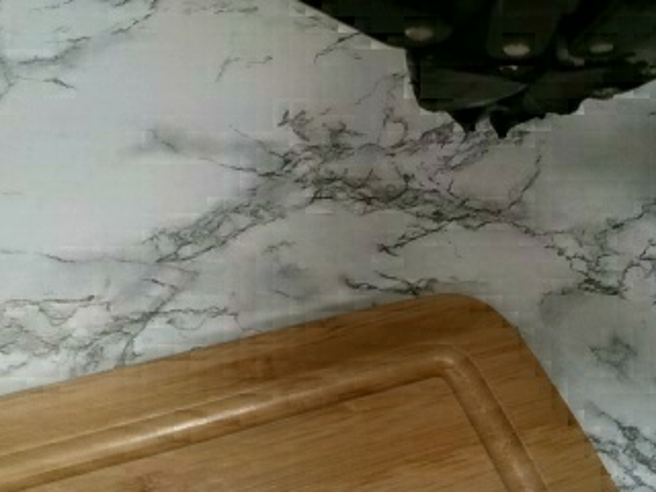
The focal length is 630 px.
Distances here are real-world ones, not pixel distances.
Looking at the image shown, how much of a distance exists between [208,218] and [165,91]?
0.193ft

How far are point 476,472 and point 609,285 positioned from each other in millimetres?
82

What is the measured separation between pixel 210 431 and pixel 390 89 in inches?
5.63

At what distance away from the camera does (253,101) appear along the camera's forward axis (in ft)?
0.783

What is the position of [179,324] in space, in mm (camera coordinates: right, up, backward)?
(-45, -24, -197)

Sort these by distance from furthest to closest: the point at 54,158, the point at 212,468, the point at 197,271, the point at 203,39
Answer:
the point at 203,39, the point at 54,158, the point at 197,271, the point at 212,468

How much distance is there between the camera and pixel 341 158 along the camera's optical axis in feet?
0.742

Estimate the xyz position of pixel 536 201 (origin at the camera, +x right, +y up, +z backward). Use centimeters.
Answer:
(7.3, 1.5, -21.7)

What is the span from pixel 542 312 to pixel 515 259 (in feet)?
0.065

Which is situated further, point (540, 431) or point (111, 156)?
point (111, 156)

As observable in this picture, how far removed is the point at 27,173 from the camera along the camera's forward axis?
0.223 m

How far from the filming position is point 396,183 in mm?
221

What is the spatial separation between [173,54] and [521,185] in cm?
14.2

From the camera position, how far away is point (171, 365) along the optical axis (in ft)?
0.560

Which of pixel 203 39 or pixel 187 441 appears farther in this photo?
pixel 203 39

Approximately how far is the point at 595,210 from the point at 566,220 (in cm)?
1.1

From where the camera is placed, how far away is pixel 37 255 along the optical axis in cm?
20.8

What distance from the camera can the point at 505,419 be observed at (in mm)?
163

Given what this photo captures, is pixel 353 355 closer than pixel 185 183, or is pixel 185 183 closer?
pixel 353 355

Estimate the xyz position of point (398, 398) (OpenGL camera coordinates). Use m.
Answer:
(0.019, -0.040, -0.166)

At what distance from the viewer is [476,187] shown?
22.0 centimetres

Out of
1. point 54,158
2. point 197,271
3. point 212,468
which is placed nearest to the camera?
point 212,468

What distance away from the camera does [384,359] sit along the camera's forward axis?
0.560ft
